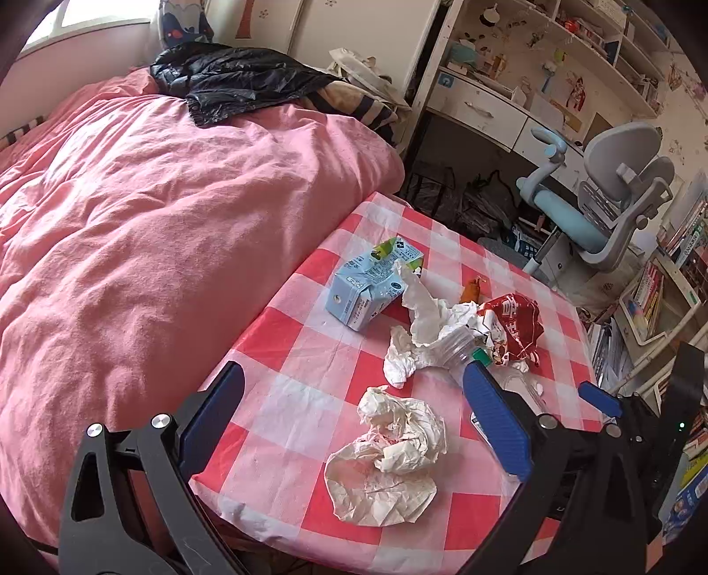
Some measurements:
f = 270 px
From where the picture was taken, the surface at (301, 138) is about 0.442 metres away.
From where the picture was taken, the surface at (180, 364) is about 0.168 metres away.
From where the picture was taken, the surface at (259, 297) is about 0.248 metres away.
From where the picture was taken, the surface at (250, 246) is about 0.257 metres away.
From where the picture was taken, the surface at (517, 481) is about 0.179 metres away.
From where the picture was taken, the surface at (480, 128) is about 0.905 metres away.
